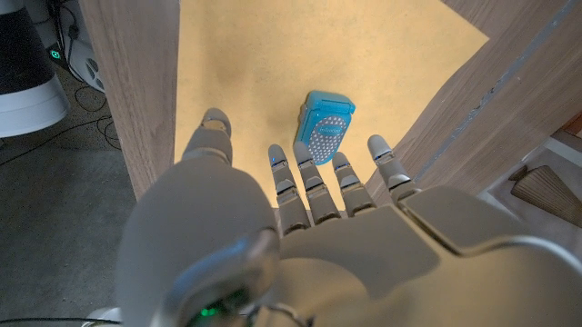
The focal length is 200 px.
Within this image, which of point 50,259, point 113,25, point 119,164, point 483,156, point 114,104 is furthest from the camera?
point 119,164

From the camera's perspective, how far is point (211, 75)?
192mm

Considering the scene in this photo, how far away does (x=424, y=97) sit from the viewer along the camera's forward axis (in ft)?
0.89

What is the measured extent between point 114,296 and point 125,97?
0.93 meters

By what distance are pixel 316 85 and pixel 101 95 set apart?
3.872 feet

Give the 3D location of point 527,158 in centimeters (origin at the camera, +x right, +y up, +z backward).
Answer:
(52.1, 2.0, -43.8)

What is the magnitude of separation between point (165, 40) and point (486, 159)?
0.57m

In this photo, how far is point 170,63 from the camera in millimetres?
178

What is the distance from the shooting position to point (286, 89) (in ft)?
0.71

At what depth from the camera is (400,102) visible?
0.27 m

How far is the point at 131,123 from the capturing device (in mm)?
204

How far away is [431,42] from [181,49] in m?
0.26

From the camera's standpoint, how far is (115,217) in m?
0.94

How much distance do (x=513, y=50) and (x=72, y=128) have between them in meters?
1.54

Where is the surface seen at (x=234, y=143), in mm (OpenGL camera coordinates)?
(-64, 27, -245)

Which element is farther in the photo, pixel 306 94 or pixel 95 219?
pixel 95 219

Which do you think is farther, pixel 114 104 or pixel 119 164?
pixel 119 164

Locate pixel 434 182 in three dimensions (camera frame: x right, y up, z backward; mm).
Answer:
(309, -26, -423)

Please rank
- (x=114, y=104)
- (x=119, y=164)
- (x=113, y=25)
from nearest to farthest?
(x=113, y=25)
(x=114, y=104)
(x=119, y=164)

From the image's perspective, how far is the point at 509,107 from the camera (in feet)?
1.07

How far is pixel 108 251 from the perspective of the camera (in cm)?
85.6

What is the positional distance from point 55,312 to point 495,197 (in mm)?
1403

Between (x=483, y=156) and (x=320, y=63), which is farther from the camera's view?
(x=483, y=156)
